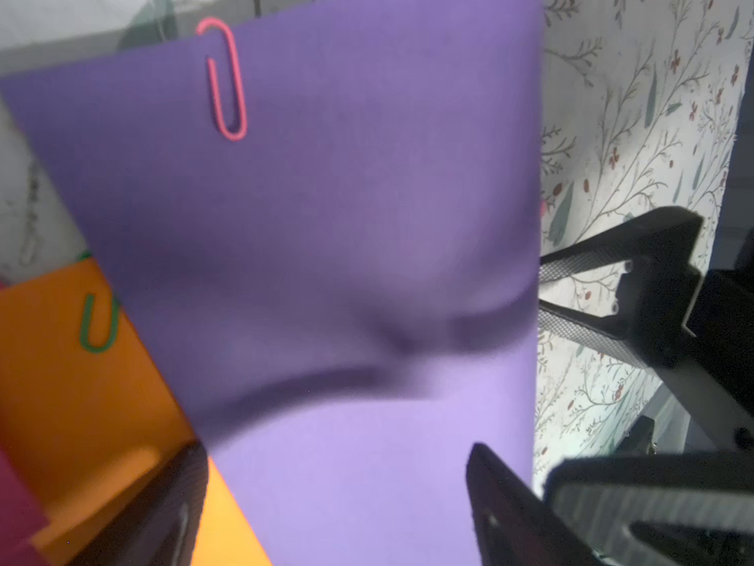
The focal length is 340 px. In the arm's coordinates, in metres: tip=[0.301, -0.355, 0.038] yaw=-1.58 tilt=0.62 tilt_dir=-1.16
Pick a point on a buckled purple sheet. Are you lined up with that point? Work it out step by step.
Buckled purple sheet: pixel (347, 229)
Spot straight below the gripper: (304, 426)
Gap right in the picture ≈ 0.012 m
Gap up in the picture ≈ 0.059 m
Picture right, in the arm's axes = (cos(yaw), sin(yaw)) = (cos(-1.58), sin(-1.58)) = (-0.009, -1.000)
Picture up, in the arm's axes = (-sin(yaw), cos(yaw)) = (1.000, -0.009)
Move = gap right × picture right + gap up × picture up = 0.012 × (-0.009, -1.000) + 0.059 × (1.000, -0.009) = (0.059, -0.013) m
New position = tip + move = (0.301, -0.355) + (0.059, -0.013) = (0.360, -0.368) m
Length of the move = √(0.059² + (-0.013)²) = 0.060 m
Lined up (within 0.02 m)? 0.060 ≥ 0.02, so no
